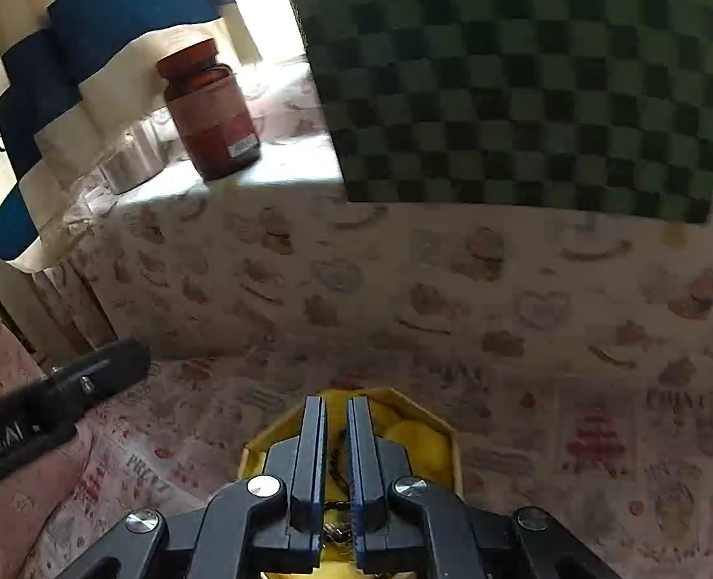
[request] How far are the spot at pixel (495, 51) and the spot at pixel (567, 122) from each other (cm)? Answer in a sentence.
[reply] A straight line from the spot at pixel (495, 51) to the spot at pixel (567, 122) would be 3.7 cm long.
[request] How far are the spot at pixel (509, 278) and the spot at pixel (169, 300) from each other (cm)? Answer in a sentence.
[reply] A straight line from the spot at pixel (509, 278) to the spot at pixel (169, 300) would be 32.1 cm long.
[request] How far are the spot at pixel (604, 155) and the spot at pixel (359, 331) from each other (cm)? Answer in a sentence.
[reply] A straight line from the spot at pixel (604, 155) to the spot at pixel (359, 331) would be 21.0 cm long.
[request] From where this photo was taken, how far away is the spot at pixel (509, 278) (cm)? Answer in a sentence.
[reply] From where the picture was taken, the spot at pixel (509, 278) is about 21.2 cm away.
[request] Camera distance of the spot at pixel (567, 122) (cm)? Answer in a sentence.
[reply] Measured from the camera, the spot at pixel (567, 122) is 12.5 cm away.
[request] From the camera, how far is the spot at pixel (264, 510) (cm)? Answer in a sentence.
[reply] Looking through the camera, the spot at pixel (264, 510) is about 6.8 cm away.
